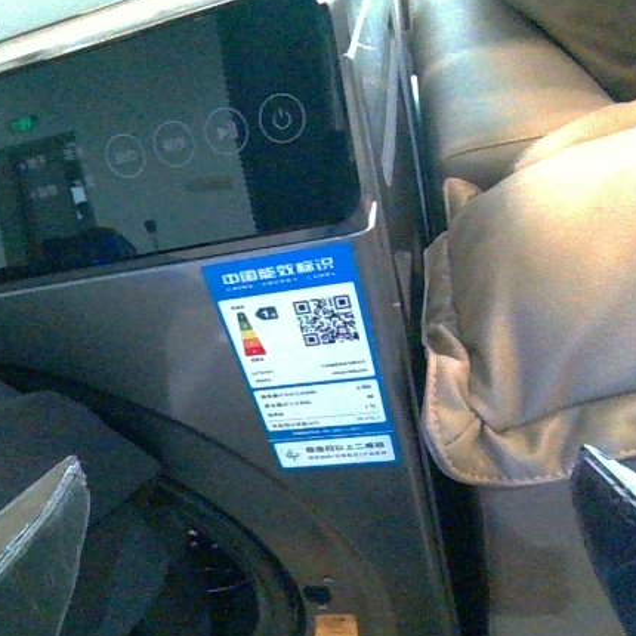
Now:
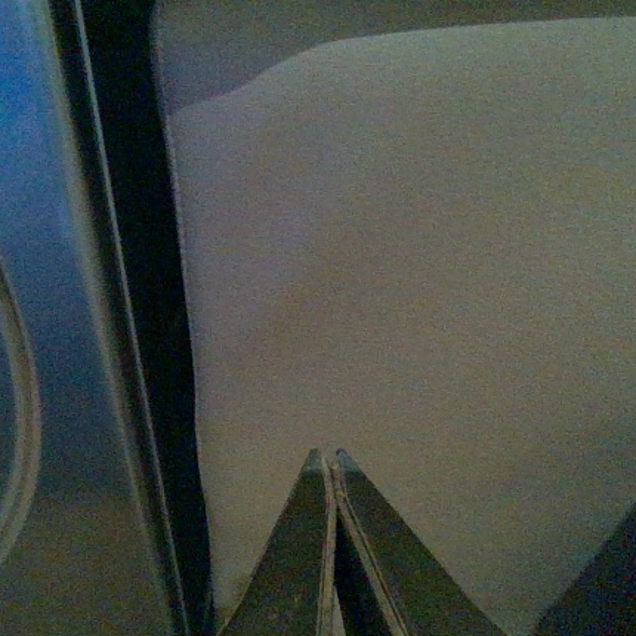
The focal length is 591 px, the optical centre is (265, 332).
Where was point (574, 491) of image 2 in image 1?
out of view
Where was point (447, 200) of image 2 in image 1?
out of view
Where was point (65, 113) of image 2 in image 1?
[425, 523]
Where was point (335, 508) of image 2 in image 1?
on the gripper
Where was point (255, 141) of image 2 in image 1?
[544, 507]
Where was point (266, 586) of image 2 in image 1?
on the gripper
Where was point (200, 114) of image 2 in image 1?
[505, 495]
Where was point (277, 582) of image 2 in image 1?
on the gripper
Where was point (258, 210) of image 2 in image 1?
[545, 537]
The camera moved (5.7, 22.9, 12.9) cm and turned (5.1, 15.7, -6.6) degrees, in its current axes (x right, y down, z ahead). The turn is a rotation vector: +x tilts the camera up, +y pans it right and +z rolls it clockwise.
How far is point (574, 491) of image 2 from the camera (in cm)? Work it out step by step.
Same point in image 1: out of view, so can't triangulate
Depth ≈ 33.9 cm
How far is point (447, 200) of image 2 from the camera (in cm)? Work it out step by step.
Same point in image 1: out of view, so can't triangulate
Depth ≈ 25.1 cm
